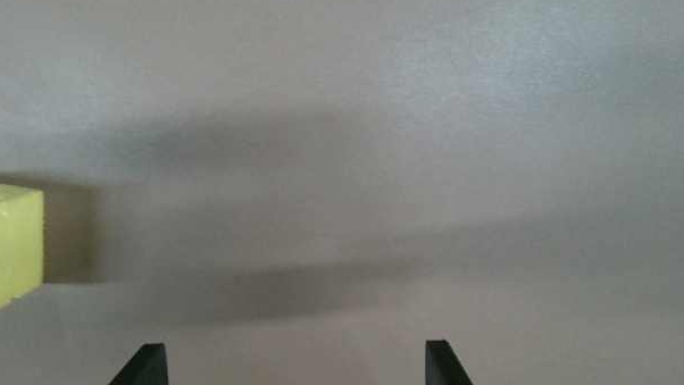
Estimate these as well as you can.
Does the TCP fall short of the yellow block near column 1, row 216 after 3 centimeters along its heading?
Options: No | Yes
-> Yes
what sideways move puts the gripper in line with the yellow block?
Options: 16 centimeters left | 16 centimeters right
-> 16 centimeters left
